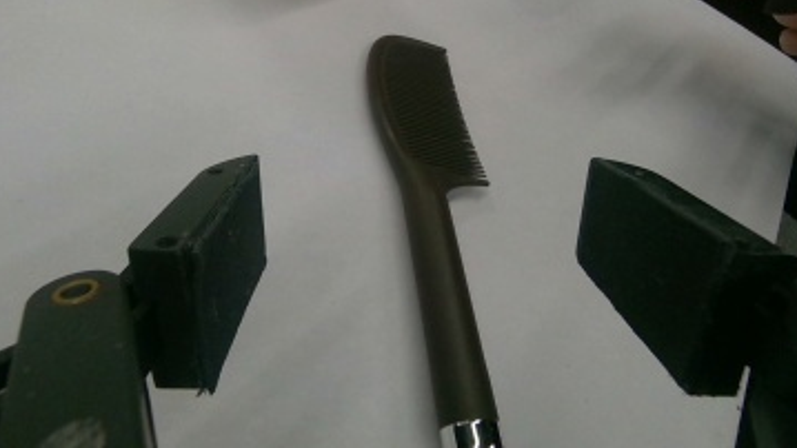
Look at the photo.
required jaw opening for the dark handle @ (462, 391) - 0.02 m
